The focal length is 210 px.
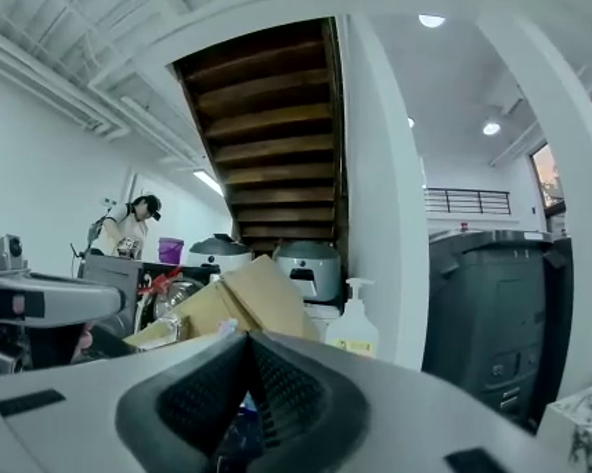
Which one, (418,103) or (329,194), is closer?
(329,194)

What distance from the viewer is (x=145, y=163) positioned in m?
2.418

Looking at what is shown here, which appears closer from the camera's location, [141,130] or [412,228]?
[412,228]

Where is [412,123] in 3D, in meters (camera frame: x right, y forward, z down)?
(2.984, 4.617, -2.723)

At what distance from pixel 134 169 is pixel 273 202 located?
6.588 feet

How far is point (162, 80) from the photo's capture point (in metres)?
1.266

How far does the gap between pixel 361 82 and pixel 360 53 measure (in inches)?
6.58

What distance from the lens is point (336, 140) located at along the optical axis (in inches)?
66.72

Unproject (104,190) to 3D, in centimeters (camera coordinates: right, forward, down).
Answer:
(-226.7, 181.2, -56.4)

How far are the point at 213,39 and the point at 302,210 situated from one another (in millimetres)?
1825

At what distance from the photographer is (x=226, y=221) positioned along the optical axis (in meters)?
4.756

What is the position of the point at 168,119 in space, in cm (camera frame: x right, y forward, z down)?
(-141.8, 189.5, -136.3)

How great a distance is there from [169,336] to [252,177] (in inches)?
73.56

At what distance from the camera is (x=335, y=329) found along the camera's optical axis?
36.8cm

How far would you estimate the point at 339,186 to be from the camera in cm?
199.2

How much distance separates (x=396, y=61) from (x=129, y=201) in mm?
4936

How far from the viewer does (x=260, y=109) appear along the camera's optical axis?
5.396 feet

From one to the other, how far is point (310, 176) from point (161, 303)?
5.504 ft

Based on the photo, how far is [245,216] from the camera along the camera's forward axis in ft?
8.181

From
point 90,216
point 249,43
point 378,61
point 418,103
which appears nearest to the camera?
point 378,61

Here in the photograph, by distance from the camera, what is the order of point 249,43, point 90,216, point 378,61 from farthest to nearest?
point 90,216 → point 249,43 → point 378,61

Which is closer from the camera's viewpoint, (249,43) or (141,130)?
(249,43)

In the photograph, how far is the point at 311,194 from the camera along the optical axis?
7.092ft
